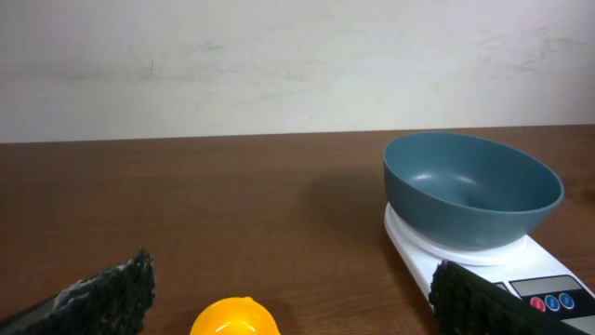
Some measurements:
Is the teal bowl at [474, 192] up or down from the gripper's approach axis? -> down
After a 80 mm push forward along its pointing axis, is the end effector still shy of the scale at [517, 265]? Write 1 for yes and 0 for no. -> 1
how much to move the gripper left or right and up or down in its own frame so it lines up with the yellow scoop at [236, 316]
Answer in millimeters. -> 49 mm to the left; 141 mm down
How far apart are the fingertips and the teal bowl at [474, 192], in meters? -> 0.356 m
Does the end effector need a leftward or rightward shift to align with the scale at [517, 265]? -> right
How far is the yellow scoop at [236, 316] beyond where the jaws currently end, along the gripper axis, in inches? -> 3.7 in
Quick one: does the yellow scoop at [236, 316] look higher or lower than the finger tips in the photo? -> lower
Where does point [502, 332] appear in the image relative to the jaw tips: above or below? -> below
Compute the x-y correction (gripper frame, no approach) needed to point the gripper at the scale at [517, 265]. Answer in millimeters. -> 221 mm to the right; 148 mm down
